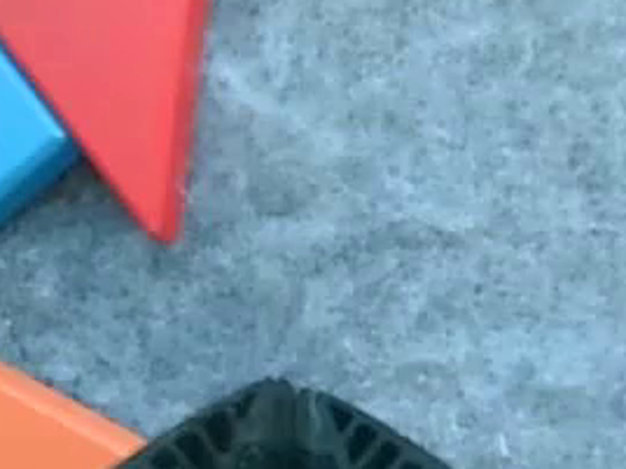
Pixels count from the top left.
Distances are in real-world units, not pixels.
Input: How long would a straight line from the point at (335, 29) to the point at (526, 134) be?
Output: 1.2 inches
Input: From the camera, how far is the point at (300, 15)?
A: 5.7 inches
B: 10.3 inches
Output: A
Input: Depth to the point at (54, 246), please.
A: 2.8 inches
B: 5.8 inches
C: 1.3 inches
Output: B
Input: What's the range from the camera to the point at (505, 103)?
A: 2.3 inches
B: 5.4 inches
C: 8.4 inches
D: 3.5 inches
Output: B
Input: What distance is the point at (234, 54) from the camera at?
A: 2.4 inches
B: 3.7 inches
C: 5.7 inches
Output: C
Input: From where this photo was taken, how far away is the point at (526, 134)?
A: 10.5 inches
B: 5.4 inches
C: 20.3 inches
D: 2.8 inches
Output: B
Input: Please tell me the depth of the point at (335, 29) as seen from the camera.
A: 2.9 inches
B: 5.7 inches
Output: B
